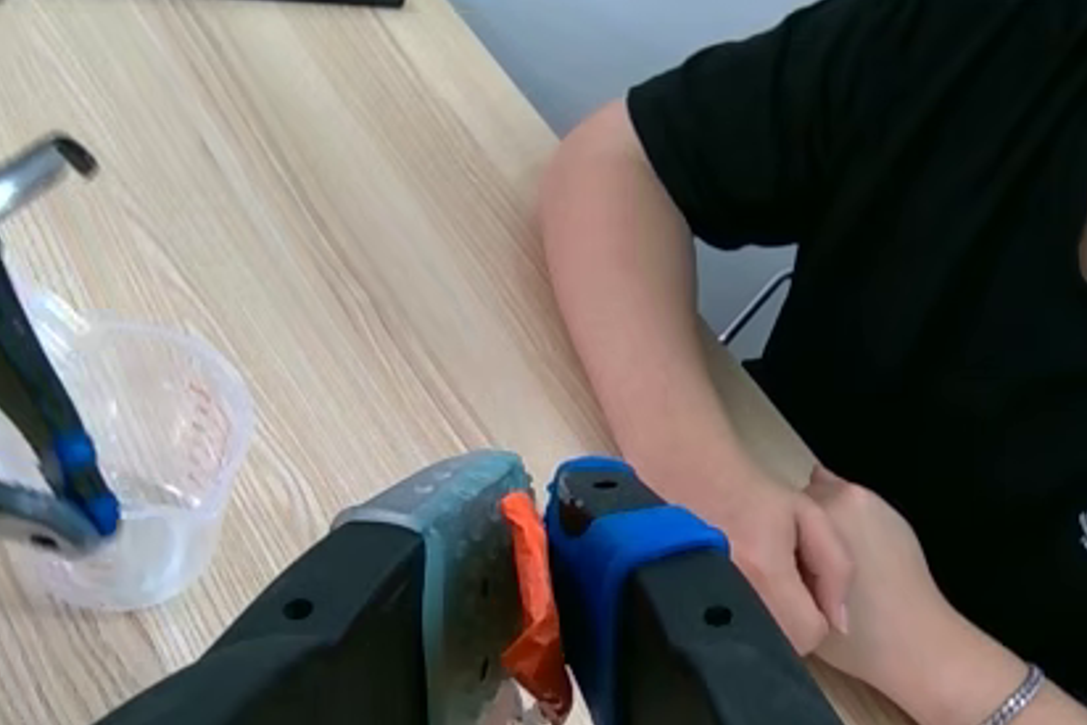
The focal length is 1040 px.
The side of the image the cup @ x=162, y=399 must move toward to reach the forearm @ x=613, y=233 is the right.
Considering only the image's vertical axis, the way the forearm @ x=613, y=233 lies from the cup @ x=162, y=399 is up.
